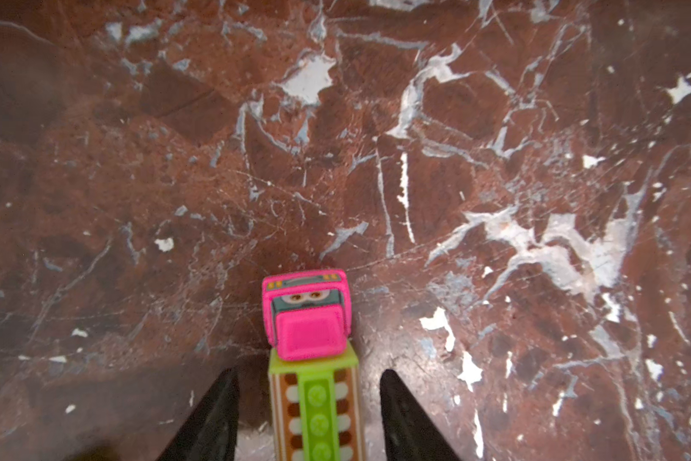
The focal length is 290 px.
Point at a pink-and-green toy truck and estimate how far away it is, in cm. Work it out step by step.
Position in the image: (308, 320)
Opposite edges: (269, 380), (357, 372)
Apparent size = sqrt((357 - 269)^2 + (380 - 372)^2) = 88 px
Actual size ≈ 2.4 cm
Depth = focal length * actual size / apparent size = 290 * 2.4 / 88 = 7.9 cm
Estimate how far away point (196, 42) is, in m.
0.10
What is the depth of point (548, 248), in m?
0.12
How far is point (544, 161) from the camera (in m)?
0.12
